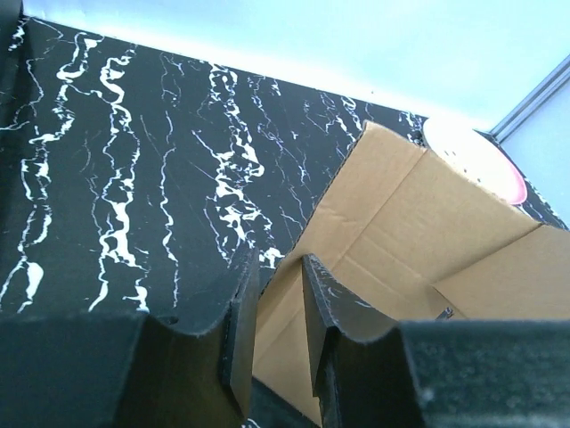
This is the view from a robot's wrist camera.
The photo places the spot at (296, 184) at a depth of thirty-nine centimetres.
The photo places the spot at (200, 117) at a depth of forty centimetres.
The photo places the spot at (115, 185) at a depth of thirty centimetres.
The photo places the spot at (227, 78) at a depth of forty-eight centimetres.
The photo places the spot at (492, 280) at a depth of eighteen centimetres.
